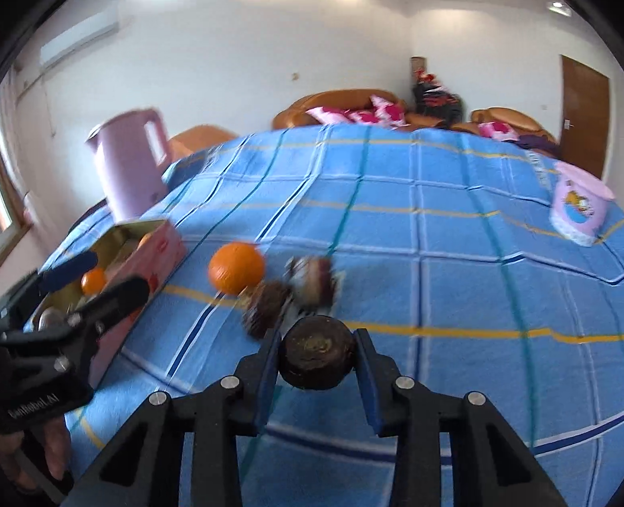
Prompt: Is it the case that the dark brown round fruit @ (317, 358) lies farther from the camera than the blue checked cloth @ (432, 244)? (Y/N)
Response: N

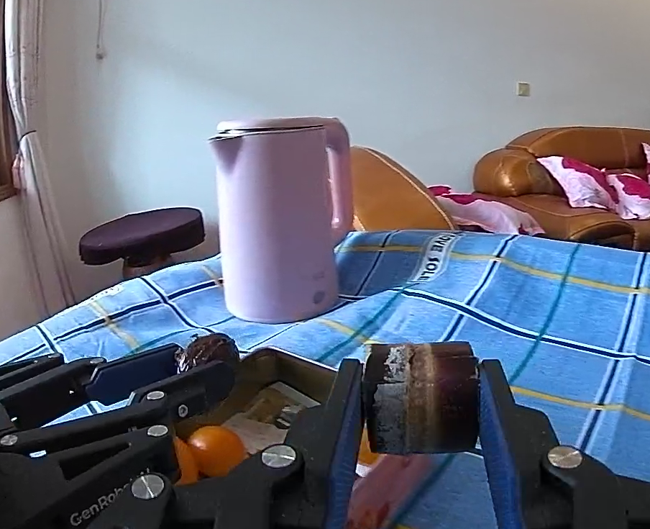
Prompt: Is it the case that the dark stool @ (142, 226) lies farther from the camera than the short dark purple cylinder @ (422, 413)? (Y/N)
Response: Y

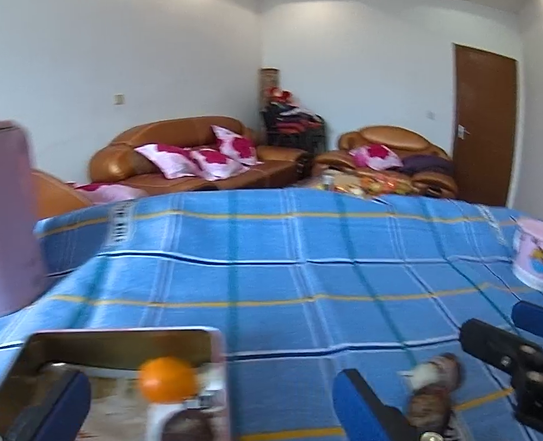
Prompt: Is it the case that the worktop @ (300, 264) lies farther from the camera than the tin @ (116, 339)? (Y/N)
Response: Y

